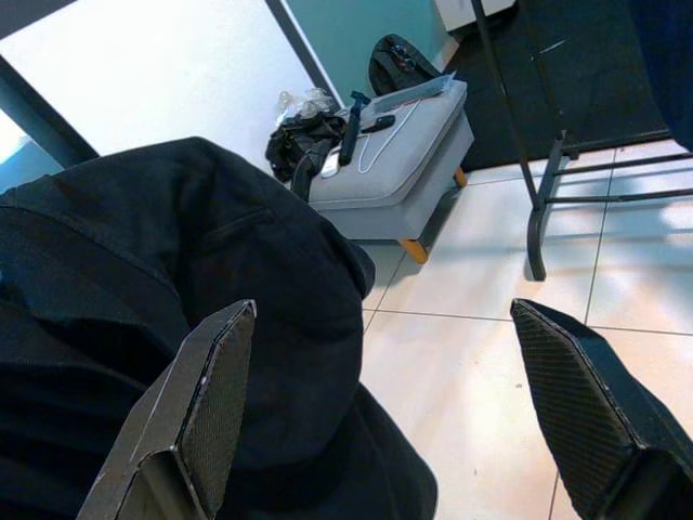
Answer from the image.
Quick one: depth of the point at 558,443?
~8.8 cm
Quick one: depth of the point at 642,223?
~98.9 cm
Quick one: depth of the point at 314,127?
~120.2 cm
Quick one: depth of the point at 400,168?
~103.6 cm
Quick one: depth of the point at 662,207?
~99.3 cm
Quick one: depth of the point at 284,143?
~119.4 cm
